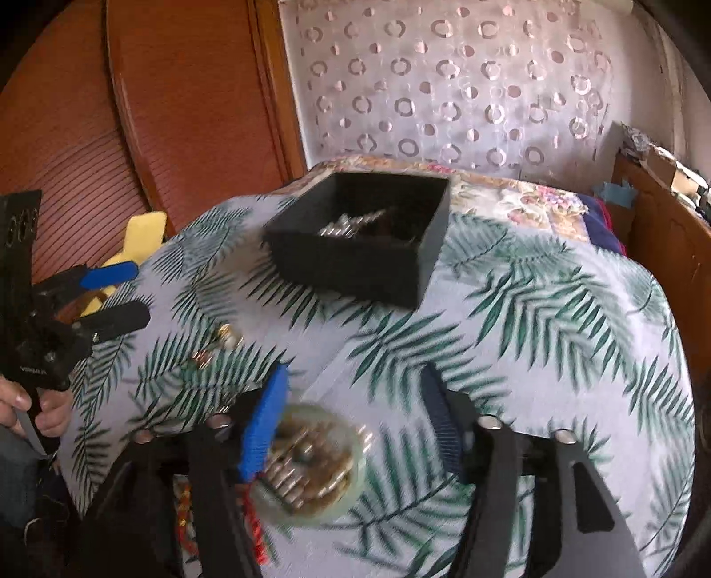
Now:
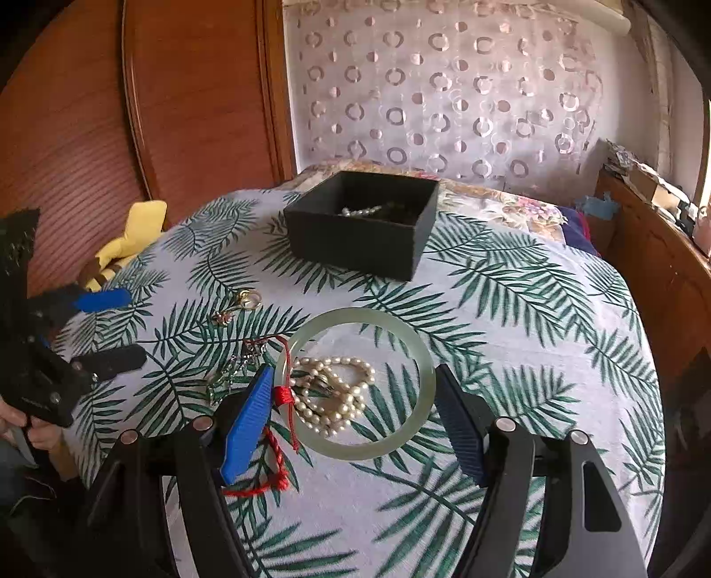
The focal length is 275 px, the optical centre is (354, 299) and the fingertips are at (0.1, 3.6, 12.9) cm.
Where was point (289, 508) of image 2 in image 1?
[269, 575]
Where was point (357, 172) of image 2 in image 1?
[354, 173]
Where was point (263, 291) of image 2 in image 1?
[245, 324]
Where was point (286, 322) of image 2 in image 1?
[269, 365]
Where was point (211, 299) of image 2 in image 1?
[192, 333]
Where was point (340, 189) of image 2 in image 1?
[334, 194]
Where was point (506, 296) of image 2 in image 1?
[534, 325]
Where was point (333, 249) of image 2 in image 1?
[323, 272]
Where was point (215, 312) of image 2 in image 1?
[195, 351]
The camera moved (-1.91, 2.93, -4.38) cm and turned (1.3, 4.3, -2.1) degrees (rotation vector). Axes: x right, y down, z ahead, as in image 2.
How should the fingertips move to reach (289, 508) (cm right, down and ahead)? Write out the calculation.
Match in image 1: (269, 575)
Lens distortion: too large to triangulate
Depth: about 11.4 cm
Right of the camera: about -3.6 cm
Down from the camera: about 11.4 cm
Offset = (right, down, depth) - fingertips = (-3.6, 11.4, 11.4) - (0.1, 3.6, 12.9) = (-3.7, 7.8, -1.5) cm
Would closing now pinch that exact spot? no
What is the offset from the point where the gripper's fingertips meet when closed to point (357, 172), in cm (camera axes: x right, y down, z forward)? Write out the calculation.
Match in image 1: (354, 173)
Lens distortion: small
Corrected for the turn = (354, 173) rotated by (-1.3, -4.3, 2.1) degrees = (338, 180)
Shift in x = 338 - 357 = -19 px
Pixels from centre = 338 - 354 = -16 px
Depth = (focal length * move right - pixels from centre * move ahead) / shift = (275 * (-1.91) - (-16) * (-4.38)) / (-19) = (-525.25 - 70.08) / (-19) = -595.33 / (-19) = 31.3 cm
Right of the camera: about 0.4 cm
Down from the camera: about -15.6 cm
Offset = (right, down, depth) - fingertips = (0.4, -15.6, 31.3) - (0.1, 3.6, 12.9) = (0.3, -19.2, 18.4) cm
Would closing now pinch that exact spot? no
